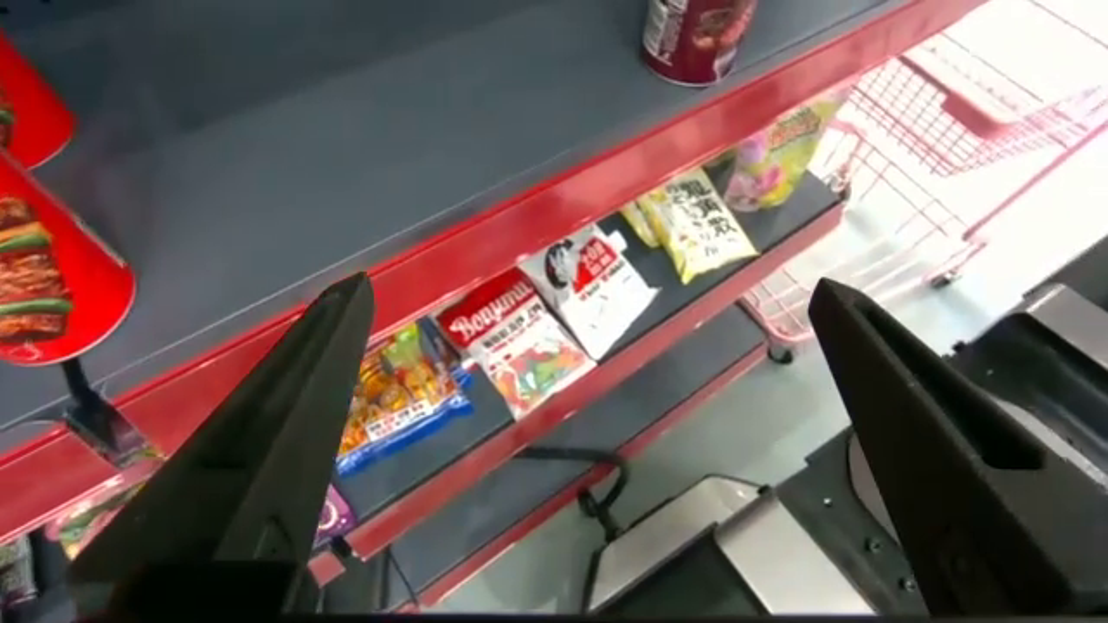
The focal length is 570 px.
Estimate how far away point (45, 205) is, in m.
0.231
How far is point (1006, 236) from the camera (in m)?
1.633
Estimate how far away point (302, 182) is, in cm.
32.2
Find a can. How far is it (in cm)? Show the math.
Pixel: (695, 32)
Endpoints: (643, 43), (738, 43)
Span in pixels = 738 - 643 = 95 px
Physical span: about 6.1 cm
Distance = focal length * physical span / span in pixels = 570 * 6.1 / 95 = 36.6 cm
